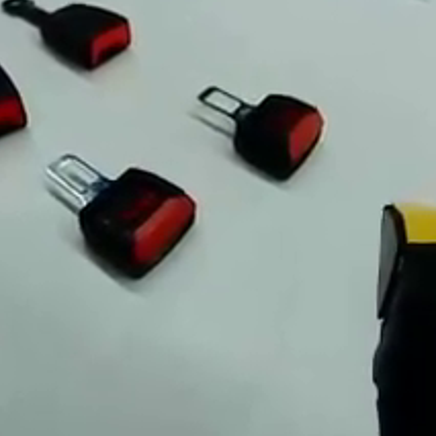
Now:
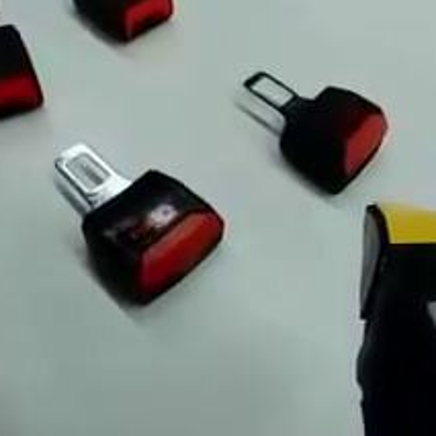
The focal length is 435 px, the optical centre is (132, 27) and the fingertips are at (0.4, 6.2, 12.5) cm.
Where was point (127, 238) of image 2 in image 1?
[121, 222]
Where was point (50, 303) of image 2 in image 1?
[51, 287]
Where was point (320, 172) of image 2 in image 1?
[269, 164]
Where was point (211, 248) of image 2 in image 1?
[188, 227]
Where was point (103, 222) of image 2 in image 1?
[97, 212]
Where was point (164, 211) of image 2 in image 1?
[149, 198]
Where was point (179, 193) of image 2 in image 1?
[158, 183]
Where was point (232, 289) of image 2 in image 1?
[207, 261]
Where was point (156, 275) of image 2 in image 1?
[147, 250]
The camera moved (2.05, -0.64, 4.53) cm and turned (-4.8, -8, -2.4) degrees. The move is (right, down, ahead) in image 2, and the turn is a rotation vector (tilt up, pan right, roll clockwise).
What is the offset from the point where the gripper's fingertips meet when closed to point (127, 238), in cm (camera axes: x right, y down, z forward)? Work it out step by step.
Match in image 1: (121, 222)
Lens distortion: noticeable, but triangulation still works here
With the camera's turn undone = (121, 222) rotated by (4.8, 8, 2.4) degrees = (174, 181)
Parallax in y = 181 - 238 = -57 px
Pixels from centre = 181 - 27 = 154 px
Depth = (focal length * move down - pixels from centre * move ahead) / parallax = (435 * (-0.64) - 154 * 4.53) / (-57) = (-278.4 - 697.62) / (-57) = -976.02 / (-57) = 17.1 cm
Right of the camera ~ -0.2 cm
Down from the camera ~ 9.1 cm
Offset = (right, down, depth) - fingertips = (-0.2, 9.1, 17.1) - (0.4, 6.2, 12.5) = (-0.6, 2.9, 4.6) cm
Between the fingers? no
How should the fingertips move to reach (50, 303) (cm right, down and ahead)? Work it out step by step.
Match in image 1: (51, 287)
Lens distortion: too large to triangulate
Depth by eye ~ 16.1 cm
Right of the camera ~ -3.7 cm
Down from the camera ~ 12.2 cm
Offset = (right, down, depth) - fingertips = (-3.7, 12.2, 16.1) - (0.4, 6.2, 12.5) = (-4.1, 6.0, 3.6) cm
Between the fingers? no
